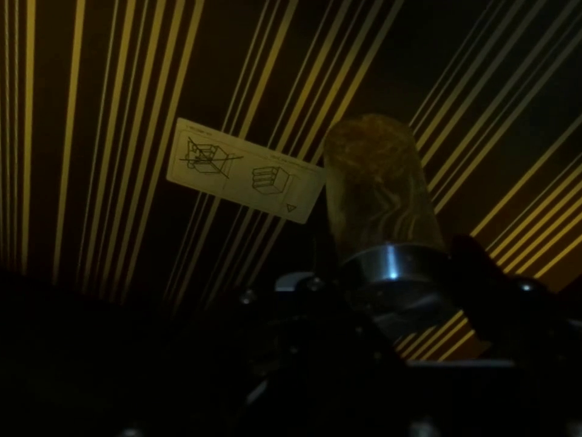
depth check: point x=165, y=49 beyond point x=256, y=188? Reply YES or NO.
NO
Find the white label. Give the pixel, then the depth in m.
x=247, y=170, 0.294 metres
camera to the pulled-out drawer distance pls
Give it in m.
not in the image
